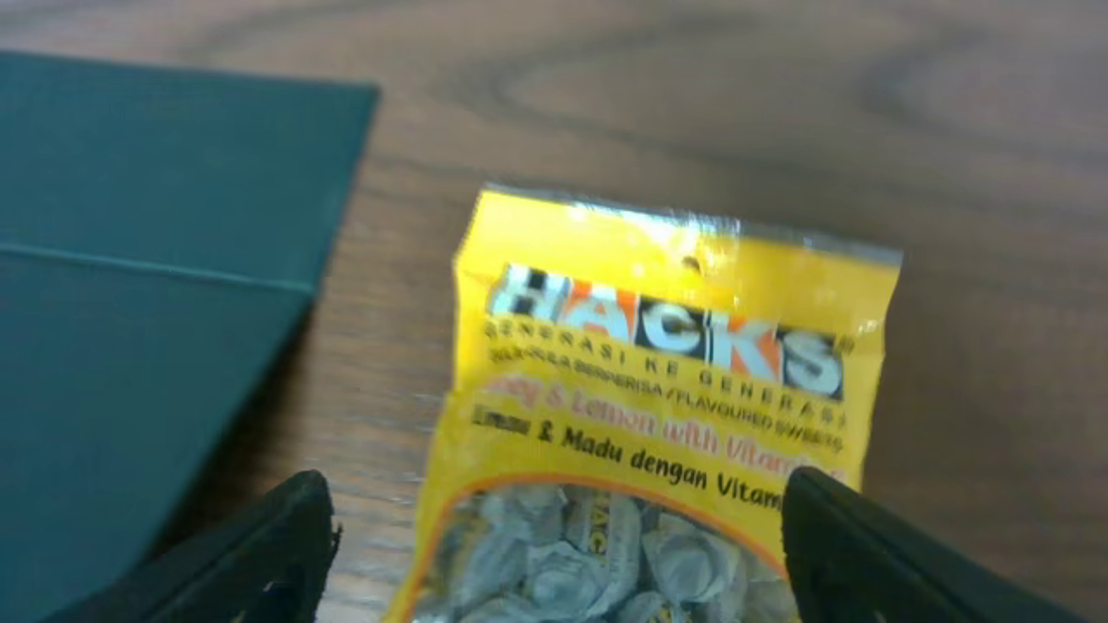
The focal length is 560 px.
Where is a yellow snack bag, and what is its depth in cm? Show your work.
Position in the image: (670, 352)
Endpoints: (448, 400), (860, 473)
Size in the image = sqrt((860 - 448)^2 + (473 - 400)^2) = 418 px
Actual size ≈ 9.8 cm
Distance from the camera = focal length * actual size / size in the image = 560 * 9.8 / 418 = 13.1 cm
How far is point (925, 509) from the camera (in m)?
0.14
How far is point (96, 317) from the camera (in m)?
0.16
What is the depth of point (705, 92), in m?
0.19
